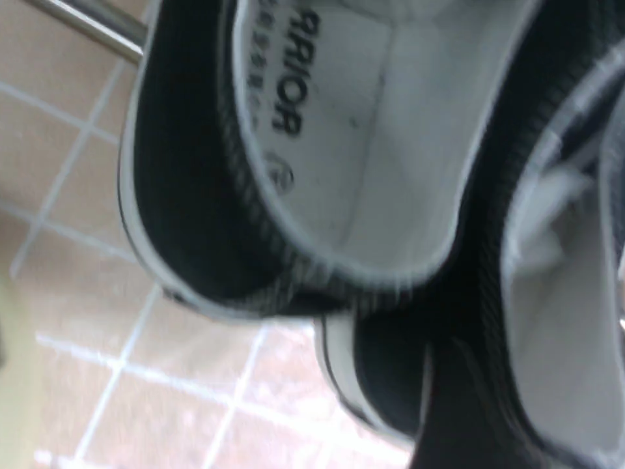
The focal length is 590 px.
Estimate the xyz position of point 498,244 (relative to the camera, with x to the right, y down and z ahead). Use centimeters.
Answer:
(3.7, 0.2, 11.8)

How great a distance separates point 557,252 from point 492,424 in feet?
0.247

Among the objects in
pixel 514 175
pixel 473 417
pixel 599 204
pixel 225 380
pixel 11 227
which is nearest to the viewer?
pixel 473 417

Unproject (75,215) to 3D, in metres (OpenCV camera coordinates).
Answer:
(-0.088, -0.007, 0.217)

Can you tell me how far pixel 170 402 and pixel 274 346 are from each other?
4.7cm

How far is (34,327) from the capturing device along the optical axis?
0.210 metres

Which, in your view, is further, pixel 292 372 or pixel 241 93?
pixel 292 372

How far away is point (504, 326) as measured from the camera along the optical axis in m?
0.114

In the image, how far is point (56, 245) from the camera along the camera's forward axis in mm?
214

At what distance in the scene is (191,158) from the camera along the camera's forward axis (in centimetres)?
10.1

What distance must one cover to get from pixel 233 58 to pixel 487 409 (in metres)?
0.066

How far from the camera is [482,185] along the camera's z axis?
126 millimetres

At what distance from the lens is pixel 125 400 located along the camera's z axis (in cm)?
22.3

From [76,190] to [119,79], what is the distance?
0.046 meters

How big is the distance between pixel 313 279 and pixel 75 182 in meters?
0.155

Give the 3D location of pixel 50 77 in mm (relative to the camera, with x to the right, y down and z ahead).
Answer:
(-96, -57, 216)

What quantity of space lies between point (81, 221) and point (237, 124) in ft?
0.480

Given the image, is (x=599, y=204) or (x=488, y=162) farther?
(x=599, y=204)

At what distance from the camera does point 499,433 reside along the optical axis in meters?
0.082

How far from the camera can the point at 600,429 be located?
124 mm

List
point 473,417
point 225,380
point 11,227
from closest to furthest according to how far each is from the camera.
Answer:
point 473,417
point 11,227
point 225,380

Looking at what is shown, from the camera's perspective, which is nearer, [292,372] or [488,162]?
[488,162]

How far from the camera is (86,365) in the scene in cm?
21.7
